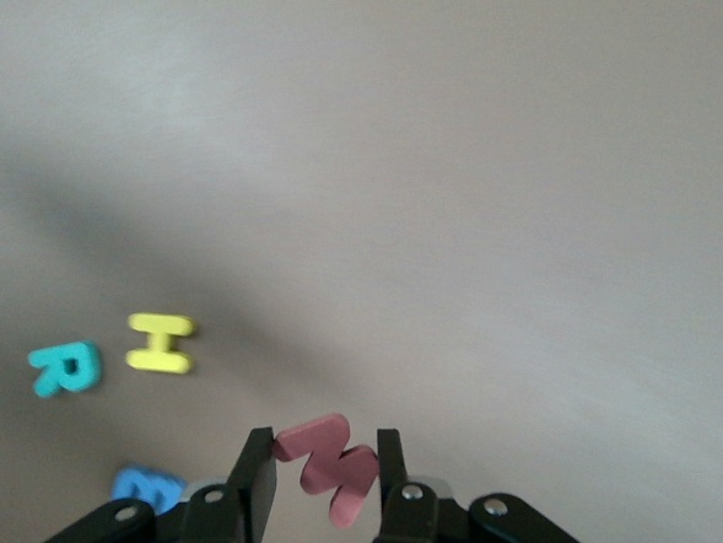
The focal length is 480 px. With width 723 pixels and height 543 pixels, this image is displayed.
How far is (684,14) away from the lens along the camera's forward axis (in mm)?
258

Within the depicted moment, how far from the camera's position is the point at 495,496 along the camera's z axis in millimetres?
110

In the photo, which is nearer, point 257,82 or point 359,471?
point 359,471

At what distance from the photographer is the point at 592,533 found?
25.3 cm

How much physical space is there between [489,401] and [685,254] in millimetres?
132

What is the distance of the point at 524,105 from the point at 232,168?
16.2 cm

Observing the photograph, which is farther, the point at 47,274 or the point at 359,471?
the point at 47,274

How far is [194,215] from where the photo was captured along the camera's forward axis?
10.23 inches

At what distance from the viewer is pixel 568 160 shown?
257 millimetres

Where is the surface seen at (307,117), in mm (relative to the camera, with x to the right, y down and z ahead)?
(-30, -84, 260)

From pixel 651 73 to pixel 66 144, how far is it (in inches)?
12.74

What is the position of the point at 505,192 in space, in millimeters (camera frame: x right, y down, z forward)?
(77, -43, 257)

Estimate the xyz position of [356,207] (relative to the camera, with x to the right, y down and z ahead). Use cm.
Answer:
(-0.3, -3.5, 25.8)

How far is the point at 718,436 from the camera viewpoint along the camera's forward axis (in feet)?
0.831

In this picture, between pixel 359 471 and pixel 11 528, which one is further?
pixel 11 528

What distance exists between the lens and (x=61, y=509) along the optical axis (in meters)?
0.258

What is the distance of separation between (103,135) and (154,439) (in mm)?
171

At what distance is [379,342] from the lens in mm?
256

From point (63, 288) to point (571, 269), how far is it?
280 mm

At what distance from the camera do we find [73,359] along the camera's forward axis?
0.840 feet

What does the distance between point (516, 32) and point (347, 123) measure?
0.340 feet
